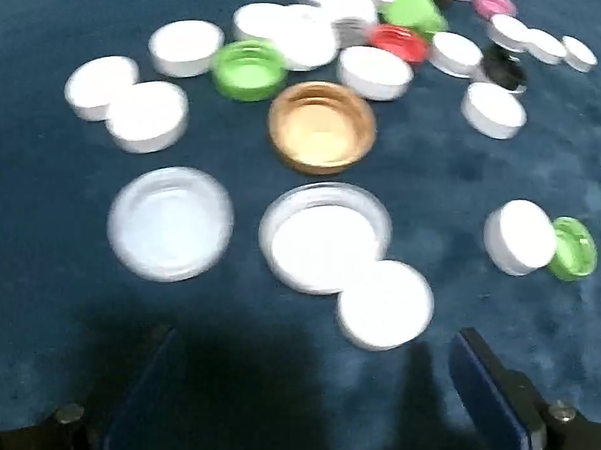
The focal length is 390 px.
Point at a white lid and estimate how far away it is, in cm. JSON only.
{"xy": [386, 304], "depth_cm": 12.8}
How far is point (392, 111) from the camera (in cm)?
17.5
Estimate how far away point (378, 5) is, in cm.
20.6
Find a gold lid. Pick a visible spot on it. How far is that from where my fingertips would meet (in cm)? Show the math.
Where the fingertips would meet: at (318, 329), depth ≈ 13.1 cm
Gold lid: at (321, 127), depth ≈ 15.7 cm
Ahead = object depth − fingertip depth = 15.7 − 13.1 = 2.6 cm
Right of the fingertips ≈ 0.1 cm
Down from the fingertips ≈ -7.6 cm
Straight-line distance = √(ahead² + right² + down²) = √(2.6² + 0.1² + (-7.6)²) = 8.0 cm
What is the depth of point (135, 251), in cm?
12.1
